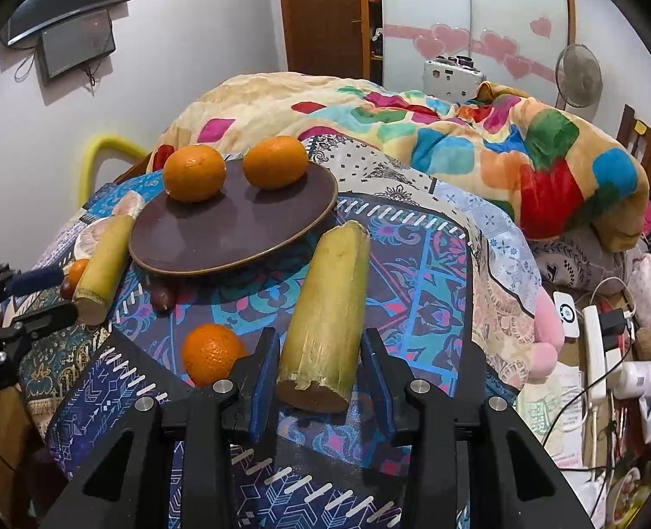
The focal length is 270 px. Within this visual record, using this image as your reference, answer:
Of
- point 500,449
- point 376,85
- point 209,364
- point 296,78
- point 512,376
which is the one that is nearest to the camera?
point 500,449

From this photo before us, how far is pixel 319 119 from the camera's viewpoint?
423 mm

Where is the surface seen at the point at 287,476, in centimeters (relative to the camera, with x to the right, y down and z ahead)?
(-1.6, 9.6, 9.2)

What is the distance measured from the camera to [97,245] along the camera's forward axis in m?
0.170

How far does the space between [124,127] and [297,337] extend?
151.9cm

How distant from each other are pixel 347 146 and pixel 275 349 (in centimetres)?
35.7

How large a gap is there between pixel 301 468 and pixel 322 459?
0.011 meters

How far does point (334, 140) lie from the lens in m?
0.382

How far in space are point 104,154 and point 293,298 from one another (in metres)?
1.392

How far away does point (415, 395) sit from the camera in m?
0.070

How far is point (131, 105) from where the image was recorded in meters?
0.932

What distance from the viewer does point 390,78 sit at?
1.515 m

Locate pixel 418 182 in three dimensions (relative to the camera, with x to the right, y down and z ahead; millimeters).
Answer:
(143, -126, 381)

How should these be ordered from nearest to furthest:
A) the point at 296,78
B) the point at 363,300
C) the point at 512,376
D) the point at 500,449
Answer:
the point at 500,449
the point at 363,300
the point at 512,376
the point at 296,78

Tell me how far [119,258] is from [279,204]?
150 millimetres

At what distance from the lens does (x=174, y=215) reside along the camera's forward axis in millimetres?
232

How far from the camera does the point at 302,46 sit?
193.5 cm

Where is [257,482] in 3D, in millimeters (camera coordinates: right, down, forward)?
(-30, 100, 88)

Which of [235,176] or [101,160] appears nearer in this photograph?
[235,176]

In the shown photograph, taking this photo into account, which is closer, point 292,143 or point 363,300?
point 363,300

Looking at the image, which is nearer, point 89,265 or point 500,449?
point 500,449

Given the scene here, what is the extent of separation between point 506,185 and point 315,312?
0.419 metres

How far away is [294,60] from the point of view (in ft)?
6.810
